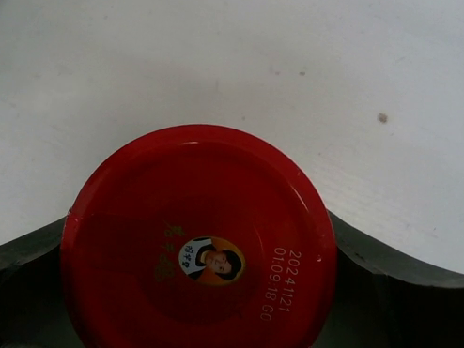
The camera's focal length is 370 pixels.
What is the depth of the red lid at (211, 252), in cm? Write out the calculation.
Physical size ~ 6.4 cm
Edge pixels: (61, 252), (334, 252)
Size in pixels = 334 - 61 = 273 px
Distance from the camera = focal length * physical size / size in pixels = 370 * 6.4 / 273 = 8.7 cm
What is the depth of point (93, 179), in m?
0.09
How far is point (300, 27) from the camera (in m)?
0.23
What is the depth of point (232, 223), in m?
0.09
